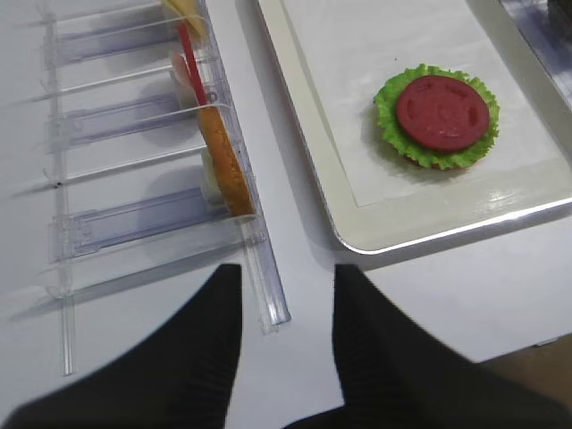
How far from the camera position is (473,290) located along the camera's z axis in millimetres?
368

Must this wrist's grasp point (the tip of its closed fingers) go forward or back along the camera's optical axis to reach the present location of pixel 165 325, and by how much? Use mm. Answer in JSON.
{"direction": "back", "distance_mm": 37}

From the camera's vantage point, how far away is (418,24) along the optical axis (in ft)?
1.61

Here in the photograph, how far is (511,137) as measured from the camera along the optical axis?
428 millimetres

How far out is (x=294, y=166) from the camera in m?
0.42

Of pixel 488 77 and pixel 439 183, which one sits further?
pixel 488 77

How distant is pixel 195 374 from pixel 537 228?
1.314 feet

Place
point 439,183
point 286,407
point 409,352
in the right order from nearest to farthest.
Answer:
point 409,352
point 286,407
point 439,183

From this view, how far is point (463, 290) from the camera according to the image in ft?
1.21

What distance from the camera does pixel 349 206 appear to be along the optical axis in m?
0.40

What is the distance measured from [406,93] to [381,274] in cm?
17.3

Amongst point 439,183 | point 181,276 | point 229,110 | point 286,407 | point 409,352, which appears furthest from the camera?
point 229,110

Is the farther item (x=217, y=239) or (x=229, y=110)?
(x=229, y=110)

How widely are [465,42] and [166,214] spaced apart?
1.188 ft

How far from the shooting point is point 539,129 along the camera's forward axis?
432mm

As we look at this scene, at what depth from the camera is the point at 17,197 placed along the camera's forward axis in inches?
16.15

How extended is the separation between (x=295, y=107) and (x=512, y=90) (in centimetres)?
22.2

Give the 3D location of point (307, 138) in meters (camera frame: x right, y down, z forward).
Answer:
(0.019, -0.055, 0.429)

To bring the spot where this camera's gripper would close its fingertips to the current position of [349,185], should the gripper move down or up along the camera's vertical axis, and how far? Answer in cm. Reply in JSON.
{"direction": "up", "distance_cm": 3.6}

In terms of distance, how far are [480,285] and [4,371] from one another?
0.39 meters

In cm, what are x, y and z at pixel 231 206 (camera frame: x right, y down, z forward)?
(-4.3, 1.0, 33.2)

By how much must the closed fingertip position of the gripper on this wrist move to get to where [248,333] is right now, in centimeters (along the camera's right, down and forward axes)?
(-3.2, 8.5, 23.3)

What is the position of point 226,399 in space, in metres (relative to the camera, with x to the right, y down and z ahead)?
(-0.013, 0.045, 0.097)

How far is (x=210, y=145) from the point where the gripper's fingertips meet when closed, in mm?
213

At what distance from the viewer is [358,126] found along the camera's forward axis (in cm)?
43.5

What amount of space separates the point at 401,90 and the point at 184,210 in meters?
0.24

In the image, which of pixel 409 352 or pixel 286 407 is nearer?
pixel 409 352
